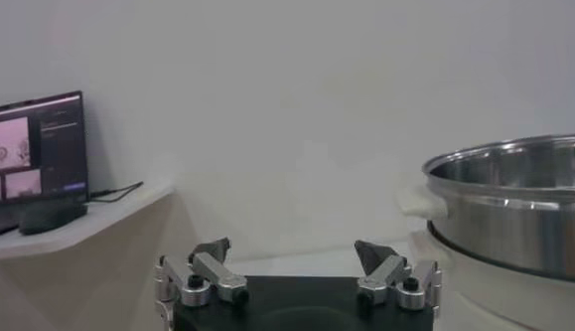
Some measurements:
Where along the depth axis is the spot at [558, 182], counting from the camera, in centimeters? Approximately 44.5 centimeters.
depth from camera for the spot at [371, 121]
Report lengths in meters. Approximately 0.719 meters.
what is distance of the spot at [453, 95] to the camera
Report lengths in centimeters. Approximately 69.0 centimeters.
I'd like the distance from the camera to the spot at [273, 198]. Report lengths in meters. Approximately 0.768 meters.
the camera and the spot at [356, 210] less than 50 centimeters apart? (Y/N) N.
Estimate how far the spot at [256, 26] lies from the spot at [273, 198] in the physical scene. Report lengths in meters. Approximately 0.391 meters.
